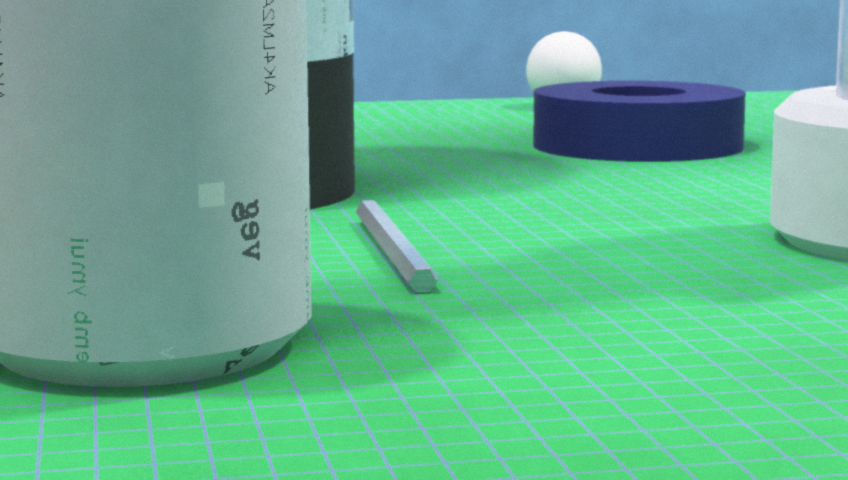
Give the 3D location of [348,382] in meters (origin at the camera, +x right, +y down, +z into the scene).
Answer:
(-0.013, 0.024, 0.278)

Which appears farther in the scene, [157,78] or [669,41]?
[669,41]

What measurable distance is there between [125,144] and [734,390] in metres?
0.11

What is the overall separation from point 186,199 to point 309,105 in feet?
0.56

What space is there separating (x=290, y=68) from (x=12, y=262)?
0.06 meters

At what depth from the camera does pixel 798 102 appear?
38.4cm

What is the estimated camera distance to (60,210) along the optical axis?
0.868ft

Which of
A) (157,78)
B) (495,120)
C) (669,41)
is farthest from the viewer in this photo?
(669,41)

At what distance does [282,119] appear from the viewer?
0.28m

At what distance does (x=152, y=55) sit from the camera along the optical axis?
0.854 feet

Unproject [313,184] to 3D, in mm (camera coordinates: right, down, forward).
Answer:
(-30, -15, 440)

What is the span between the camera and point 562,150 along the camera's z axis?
0.54 m

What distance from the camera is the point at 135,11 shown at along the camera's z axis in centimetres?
25.8

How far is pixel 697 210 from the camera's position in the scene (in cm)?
43.8

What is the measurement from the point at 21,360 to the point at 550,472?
0.316ft

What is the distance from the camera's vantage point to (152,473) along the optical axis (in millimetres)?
233

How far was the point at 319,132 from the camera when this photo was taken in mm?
440

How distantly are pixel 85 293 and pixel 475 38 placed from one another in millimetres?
775

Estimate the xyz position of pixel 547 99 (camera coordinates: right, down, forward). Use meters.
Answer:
(0.041, -0.046, 0.539)

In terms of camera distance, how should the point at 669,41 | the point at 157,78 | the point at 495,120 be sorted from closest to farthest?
the point at 157,78 < the point at 495,120 < the point at 669,41

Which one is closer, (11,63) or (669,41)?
(11,63)

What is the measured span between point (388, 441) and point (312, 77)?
0.667 ft

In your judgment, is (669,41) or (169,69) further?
(669,41)
